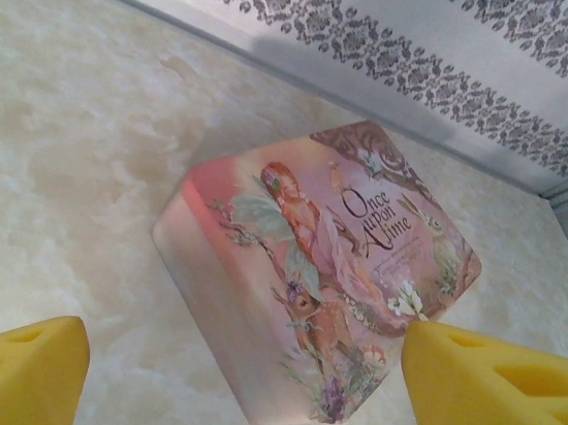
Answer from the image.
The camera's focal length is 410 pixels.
From this photo, how wide is the illustrated lid at (332, 251)? Give it in cm. No need to be exact. Digits only. Write "absent" for anything that's not in the picture.
18

